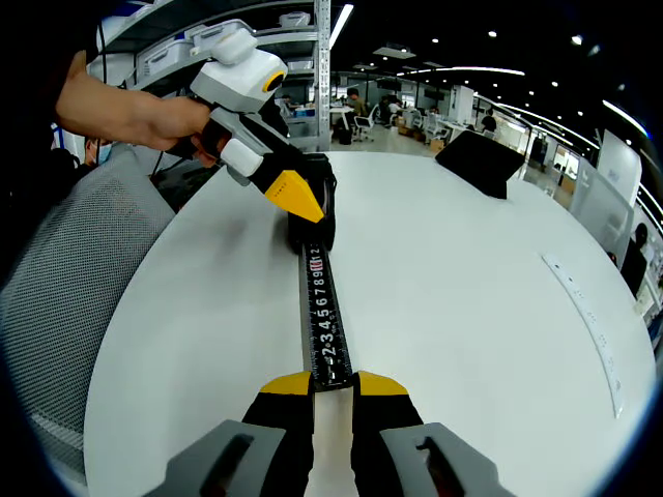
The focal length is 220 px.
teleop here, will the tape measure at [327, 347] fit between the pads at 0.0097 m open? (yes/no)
No
